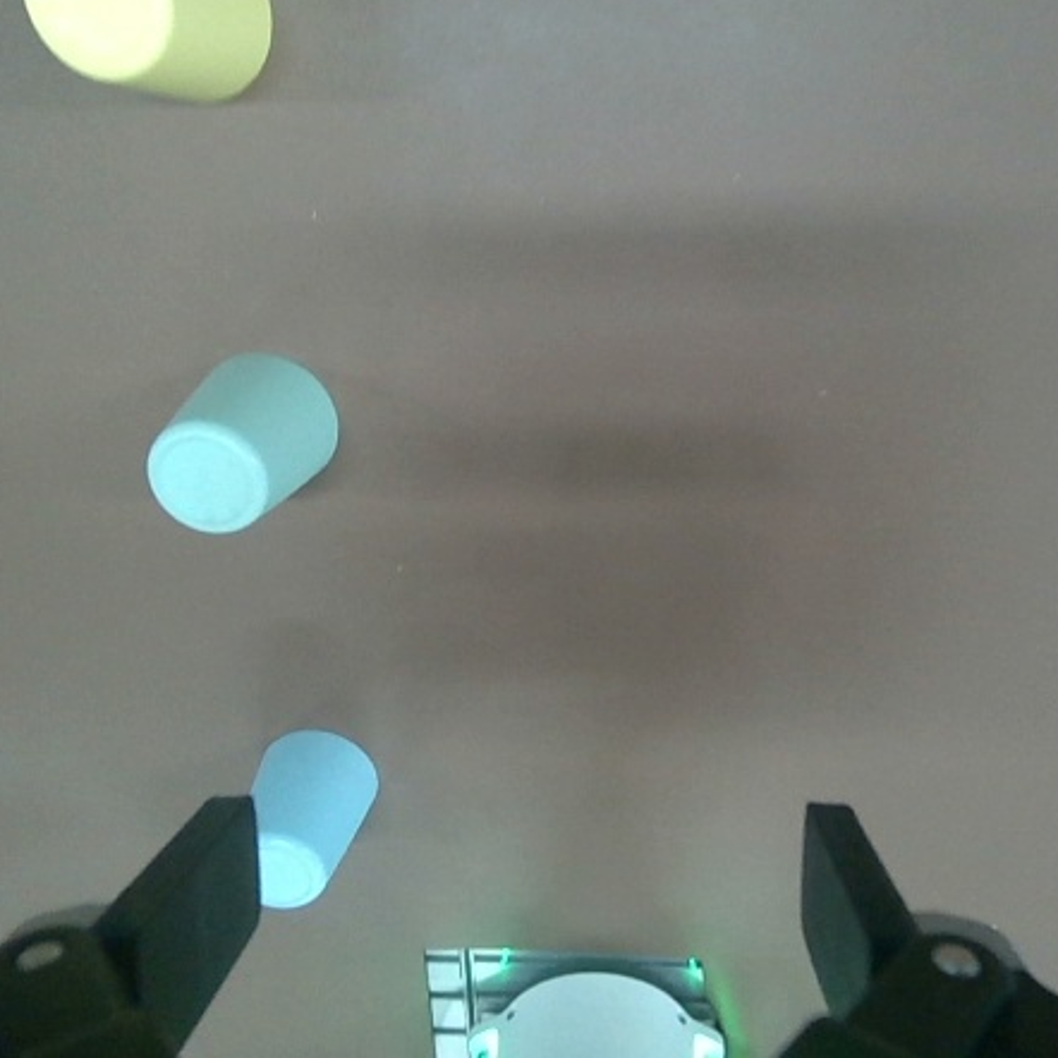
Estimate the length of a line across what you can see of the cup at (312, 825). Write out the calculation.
Real span ≈ 6.2 cm
Edge pixels: (254, 796), (348, 843)
Apparent span = √((348 − 254)² + (843 − 796)²) = 105 px
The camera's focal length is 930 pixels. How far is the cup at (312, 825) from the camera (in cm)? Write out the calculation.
Depth = focal length × real span / apparent span = 930 × 6.2 / 105 = 54.9 cm
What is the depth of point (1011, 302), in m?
0.461
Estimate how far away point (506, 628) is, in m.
0.547
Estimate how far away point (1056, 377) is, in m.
0.476
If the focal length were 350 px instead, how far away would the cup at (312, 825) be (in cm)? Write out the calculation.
Depth = focal length × real span / apparent span = 350 × 6.2 / 105 = 20.7 cm
